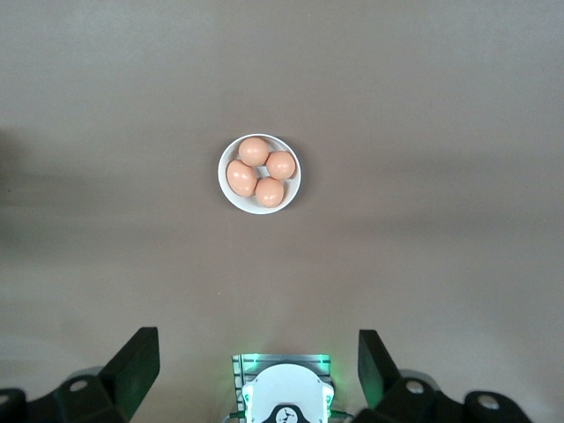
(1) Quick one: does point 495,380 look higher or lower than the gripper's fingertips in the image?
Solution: Lower
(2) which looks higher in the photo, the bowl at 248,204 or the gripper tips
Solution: The bowl at 248,204
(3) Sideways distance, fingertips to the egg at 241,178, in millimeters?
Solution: Left: 47 millimeters
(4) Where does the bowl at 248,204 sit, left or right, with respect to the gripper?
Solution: Left
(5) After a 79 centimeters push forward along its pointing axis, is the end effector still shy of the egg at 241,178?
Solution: No
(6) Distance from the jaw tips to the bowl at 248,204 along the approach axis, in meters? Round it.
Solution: 0.35 meters
